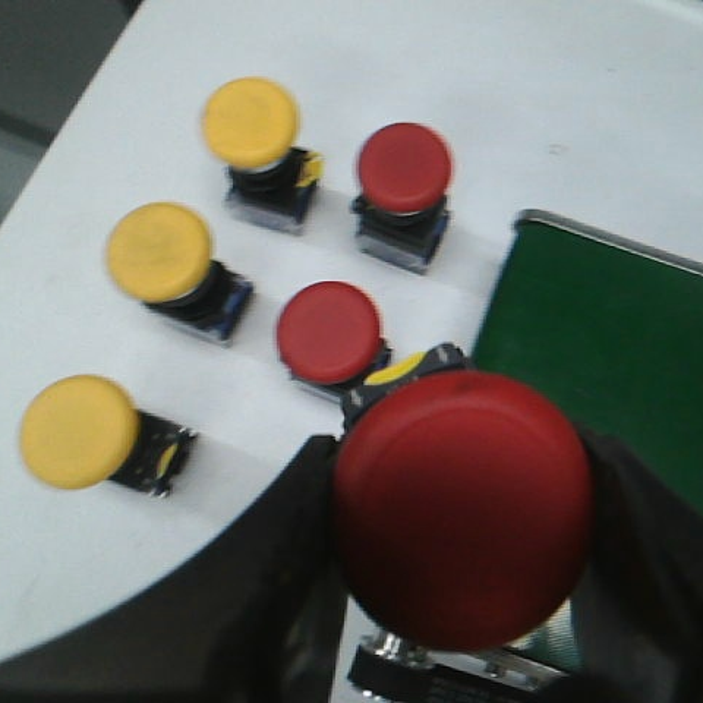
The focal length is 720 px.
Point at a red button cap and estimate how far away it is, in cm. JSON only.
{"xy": [463, 494], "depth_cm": 10.3}
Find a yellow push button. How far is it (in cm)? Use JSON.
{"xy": [252, 116], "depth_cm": 28.0}
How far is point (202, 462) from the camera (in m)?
0.32
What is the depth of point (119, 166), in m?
0.35
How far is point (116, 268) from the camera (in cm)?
26.0
